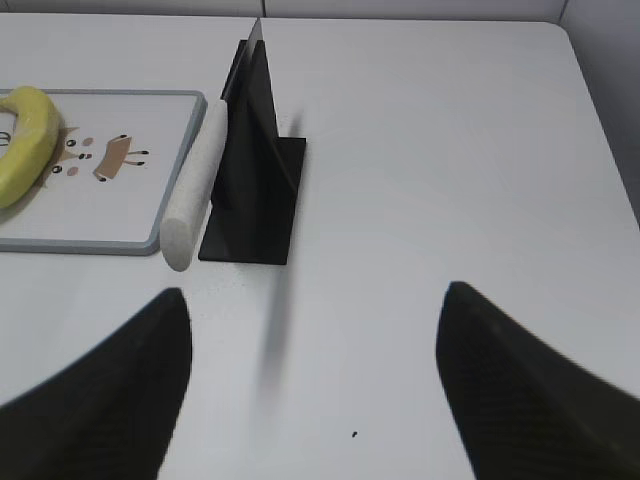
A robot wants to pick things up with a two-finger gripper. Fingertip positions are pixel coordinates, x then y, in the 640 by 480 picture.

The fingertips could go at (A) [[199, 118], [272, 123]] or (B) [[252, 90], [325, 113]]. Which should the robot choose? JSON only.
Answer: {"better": "A", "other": "finger_hits_object"}

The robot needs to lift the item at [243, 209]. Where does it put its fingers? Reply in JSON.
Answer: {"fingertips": [[189, 141], [284, 100]]}

